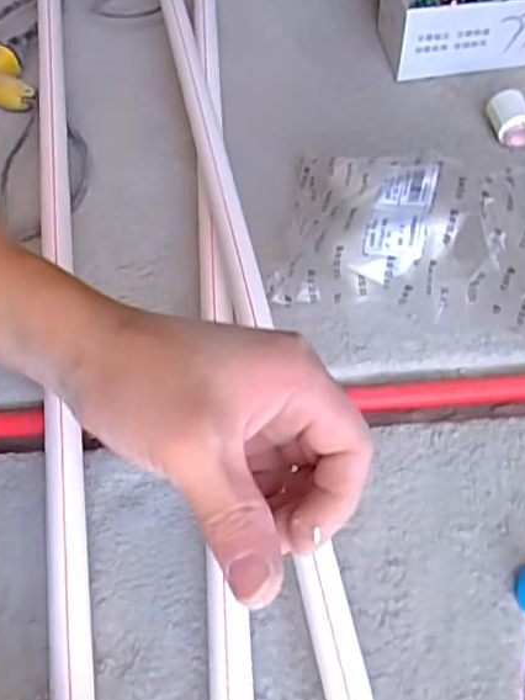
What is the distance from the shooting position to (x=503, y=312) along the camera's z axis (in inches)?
20.00

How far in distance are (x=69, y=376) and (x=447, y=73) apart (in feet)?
1.978

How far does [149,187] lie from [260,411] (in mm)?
460

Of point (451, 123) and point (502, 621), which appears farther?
point (451, 123)

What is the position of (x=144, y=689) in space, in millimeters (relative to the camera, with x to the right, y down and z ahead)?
(-71, 202, 433)

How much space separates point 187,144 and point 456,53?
0.954ft

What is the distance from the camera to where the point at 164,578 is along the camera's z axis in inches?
18.33

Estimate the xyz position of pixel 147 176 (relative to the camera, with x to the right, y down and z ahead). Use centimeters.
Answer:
(-11.5, -17.3, 68.2)

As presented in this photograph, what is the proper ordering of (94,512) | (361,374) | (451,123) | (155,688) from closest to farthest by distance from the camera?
(155,688) → (94,512) → (361,374) → (451,123)

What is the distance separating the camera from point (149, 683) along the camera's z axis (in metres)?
0.435

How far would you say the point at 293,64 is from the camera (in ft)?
2.369

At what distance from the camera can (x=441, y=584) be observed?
18.01 inches

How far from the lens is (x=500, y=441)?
1.652 feet

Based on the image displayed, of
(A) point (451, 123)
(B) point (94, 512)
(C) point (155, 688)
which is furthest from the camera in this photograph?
(A) point (451, 123)

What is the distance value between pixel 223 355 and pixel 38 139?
53.3 centimetres

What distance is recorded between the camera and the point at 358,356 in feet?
1.807

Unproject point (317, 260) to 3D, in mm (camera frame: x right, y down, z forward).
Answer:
(41, -68, 521)

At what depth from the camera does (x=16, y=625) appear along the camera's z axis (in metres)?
0.453

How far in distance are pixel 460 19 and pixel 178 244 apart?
0.352 m

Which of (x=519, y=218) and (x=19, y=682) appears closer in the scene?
(x=19, y=682)

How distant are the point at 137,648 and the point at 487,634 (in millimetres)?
214

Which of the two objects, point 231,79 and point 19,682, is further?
point 231,79

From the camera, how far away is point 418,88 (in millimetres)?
708
